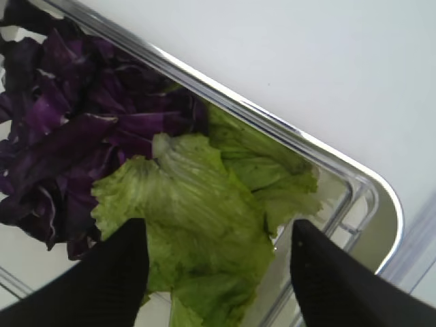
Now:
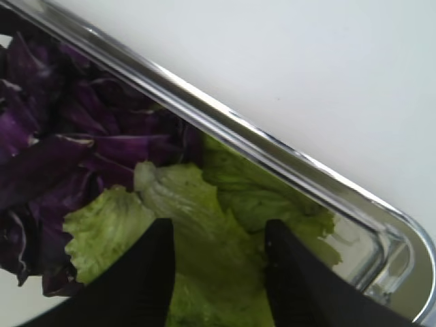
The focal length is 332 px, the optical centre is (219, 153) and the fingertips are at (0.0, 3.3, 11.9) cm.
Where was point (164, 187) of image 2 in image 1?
[177, 153]
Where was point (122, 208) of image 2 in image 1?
[142, 173]
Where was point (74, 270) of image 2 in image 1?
[98, 233]
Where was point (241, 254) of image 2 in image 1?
[241, 203]
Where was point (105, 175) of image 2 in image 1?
[126, 147]
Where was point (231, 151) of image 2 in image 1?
[231, 125]
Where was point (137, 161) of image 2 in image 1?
[154, 134]
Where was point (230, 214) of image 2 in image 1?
[232, 172]
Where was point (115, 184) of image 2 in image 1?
[135, 155]
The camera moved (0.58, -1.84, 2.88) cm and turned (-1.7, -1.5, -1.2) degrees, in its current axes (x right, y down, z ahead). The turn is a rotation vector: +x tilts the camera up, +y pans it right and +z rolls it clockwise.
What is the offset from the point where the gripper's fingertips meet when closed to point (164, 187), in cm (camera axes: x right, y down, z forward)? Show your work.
Match in image 1: (177, 153)
Lens distortion: small
Without the rotation = (177, 153) rotated by (1.7, 1.5, 1.2) degrees = (186, 142)
Disparity in y = 142 − 187 = -45 px
Pixels from centre = 142 − 153 = -11 px
Depth = (focal length × move down − pixels from centre × move ahead) / disparity = (332 × (-1.84) − (-11) × 2.88) / (-45) = (-610.88 − (-31.68)) / (-45) = -579.2 / (-45) = 12.9 cm
Right of the camera = (x − centre x) × depth / focal length = (164 − 219) × 12.9 / 332 = -2.1 cm
Down from the camera = (y − centre y) × depth / focal length = (187 − 153) × 12.9 / 332 = 1.3 cm
Offset = (right, down, depth) − fingertips = (-2.1, 1.3, 12.9) − (0.0, 3.3, 11.9) = (-2.1, -2.0, 1.0) cm
Between the fingers? no
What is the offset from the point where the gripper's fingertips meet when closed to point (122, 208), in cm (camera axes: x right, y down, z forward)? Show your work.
Match in image 1: (142, 173)
Lens distortion: small
Without the rotation = (142, 173) rotated by (1.7, 1.5, 1.2) degrees = (151, 162)
Disparity in y = 162 − 208 = -46 px
Pixels from centre = 162 − 153 = 9 px
Depth = (focal length × move down − pixels from centre × move ahead) / disparity = (332 × (-1.84) − 9 × 2.88) / (-46) = (-610.88 − 25.92) / (-46) = -636.8 / (-46) = 13.8 cm
Right of the camera = (x − centre x) × depth / focal length = (122 − 219) × 13.8 / 332 = -4.0 cm
Down from the camera = (y − centre y) × depth / focal length = (208 − 153) × 13.8 / 332 = 2.3 cm
Offset = (right, down, depth) − fingertips = (-4.0, 2.3, 13.8) − (0.0, 3.3, 11.9) = (-4.0, -1.0, 1.9) cm
Between the fingers? no
